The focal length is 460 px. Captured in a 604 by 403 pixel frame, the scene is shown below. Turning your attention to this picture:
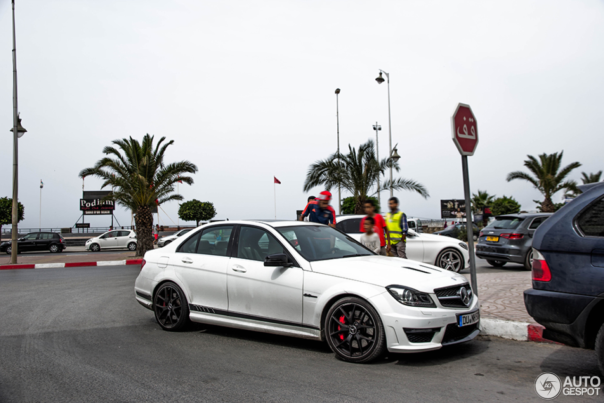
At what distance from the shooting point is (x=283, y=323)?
197 inches

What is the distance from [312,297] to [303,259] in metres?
0.47

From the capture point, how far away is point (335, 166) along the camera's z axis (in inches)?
866

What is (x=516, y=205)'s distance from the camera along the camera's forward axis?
204 feet

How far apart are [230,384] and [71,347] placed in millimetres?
2454

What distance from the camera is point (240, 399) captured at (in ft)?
11.8

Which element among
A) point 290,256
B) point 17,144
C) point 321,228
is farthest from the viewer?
point 17,144

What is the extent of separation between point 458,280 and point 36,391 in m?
4.06

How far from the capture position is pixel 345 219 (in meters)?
11.5

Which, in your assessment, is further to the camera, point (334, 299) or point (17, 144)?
point (17, 144)

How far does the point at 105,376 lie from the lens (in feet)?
13.8

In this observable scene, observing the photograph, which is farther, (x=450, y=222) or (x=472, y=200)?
(x=472, y=200)

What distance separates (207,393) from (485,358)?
2770 millimetres

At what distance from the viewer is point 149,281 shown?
636cm

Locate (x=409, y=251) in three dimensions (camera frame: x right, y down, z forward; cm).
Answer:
(267, 124, 1140)

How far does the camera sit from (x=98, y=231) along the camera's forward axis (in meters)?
58.8

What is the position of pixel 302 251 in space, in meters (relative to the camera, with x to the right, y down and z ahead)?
(0.00, 0.57, 5.27)

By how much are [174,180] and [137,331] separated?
17.2 metres

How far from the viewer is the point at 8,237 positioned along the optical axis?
54.8 meters

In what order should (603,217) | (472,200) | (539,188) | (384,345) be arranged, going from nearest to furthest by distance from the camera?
(603,217)
(384,345)
(539,188)
(472,200)

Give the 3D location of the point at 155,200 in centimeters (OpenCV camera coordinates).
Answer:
(-712, -6, 2230)

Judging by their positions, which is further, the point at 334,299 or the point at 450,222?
the point at 450,222

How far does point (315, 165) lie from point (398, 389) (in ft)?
62.4
